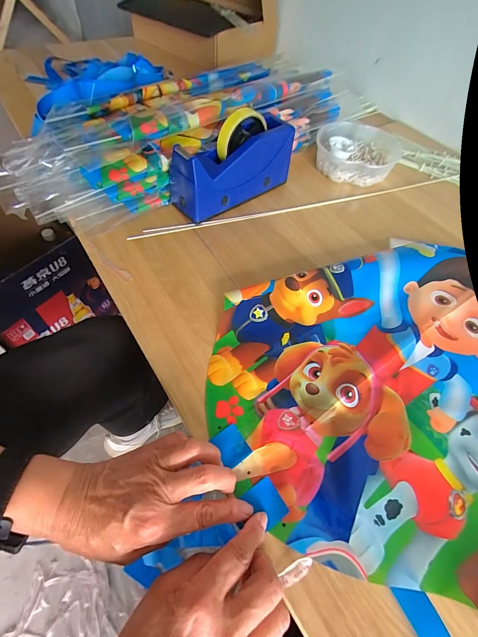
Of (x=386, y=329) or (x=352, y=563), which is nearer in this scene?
(x=352, y=563)

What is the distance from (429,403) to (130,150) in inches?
19.62

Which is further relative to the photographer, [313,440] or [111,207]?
[111,207]

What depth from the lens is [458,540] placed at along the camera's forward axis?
0.869 ft

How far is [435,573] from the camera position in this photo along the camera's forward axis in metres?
0.251

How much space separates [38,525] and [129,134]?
1.484ft

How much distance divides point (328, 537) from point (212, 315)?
0.812ft

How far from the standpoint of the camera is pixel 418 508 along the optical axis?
0.903ft

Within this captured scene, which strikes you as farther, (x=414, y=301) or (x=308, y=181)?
(x=308, y=181)

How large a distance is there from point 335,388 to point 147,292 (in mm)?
255

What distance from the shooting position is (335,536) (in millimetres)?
256

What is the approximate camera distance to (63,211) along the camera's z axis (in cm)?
44.5

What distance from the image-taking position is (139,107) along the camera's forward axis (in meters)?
0.545

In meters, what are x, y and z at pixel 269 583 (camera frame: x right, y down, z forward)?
(0.021, 0.185, 0.212)

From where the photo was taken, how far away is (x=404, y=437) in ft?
1.008

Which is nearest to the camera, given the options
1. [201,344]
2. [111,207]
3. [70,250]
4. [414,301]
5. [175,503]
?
[175,503]

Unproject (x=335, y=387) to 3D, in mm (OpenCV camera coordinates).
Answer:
(105, 75, 333)

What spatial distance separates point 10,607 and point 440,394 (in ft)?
2.788

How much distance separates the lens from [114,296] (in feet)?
1.271

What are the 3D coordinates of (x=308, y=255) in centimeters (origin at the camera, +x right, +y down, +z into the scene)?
(10.4, -9.5, 45.3)

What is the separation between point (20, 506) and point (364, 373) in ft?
1.091

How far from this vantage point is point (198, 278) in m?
0.412

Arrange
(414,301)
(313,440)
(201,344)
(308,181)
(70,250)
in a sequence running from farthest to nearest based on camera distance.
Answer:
(70,250)
(308,181)
(414,301)
(201,344)
(313,440)
